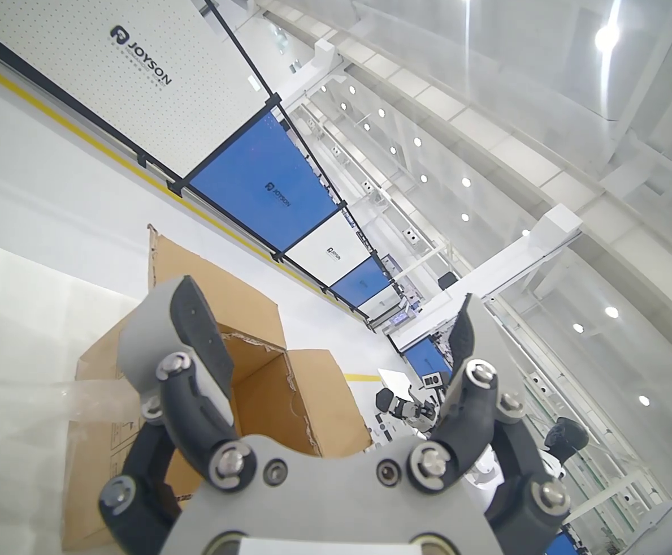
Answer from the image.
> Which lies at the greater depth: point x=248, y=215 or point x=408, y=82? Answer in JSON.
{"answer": "point x=408, y=82"}
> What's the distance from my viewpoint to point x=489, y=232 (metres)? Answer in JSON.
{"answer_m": 9.01}
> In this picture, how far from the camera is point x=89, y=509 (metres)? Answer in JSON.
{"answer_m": 0.27}
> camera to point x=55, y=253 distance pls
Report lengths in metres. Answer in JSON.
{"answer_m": 1.03}
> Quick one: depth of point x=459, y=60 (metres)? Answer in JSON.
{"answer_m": 6.87}
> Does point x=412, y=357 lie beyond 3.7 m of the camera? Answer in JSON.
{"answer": true}
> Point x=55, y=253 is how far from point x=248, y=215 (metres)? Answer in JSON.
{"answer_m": 2.08}
